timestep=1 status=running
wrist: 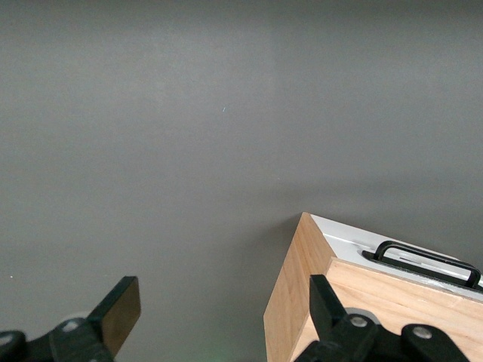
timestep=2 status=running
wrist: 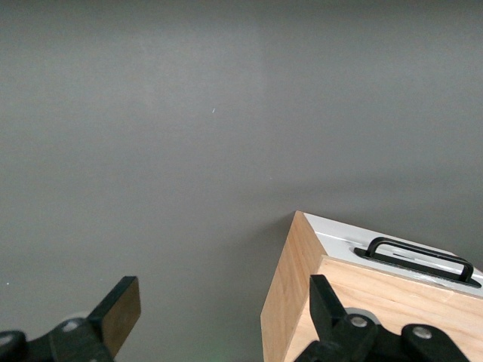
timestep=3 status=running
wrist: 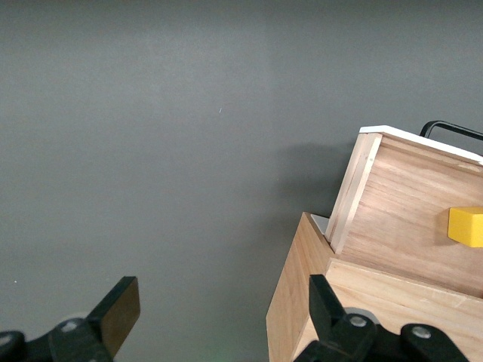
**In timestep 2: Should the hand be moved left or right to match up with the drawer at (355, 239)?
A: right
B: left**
A

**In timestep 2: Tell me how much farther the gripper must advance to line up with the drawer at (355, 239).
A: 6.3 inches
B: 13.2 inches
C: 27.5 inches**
B

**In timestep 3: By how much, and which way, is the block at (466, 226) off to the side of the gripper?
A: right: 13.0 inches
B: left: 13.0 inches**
A

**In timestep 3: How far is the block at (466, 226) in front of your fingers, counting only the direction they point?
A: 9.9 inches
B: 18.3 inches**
A

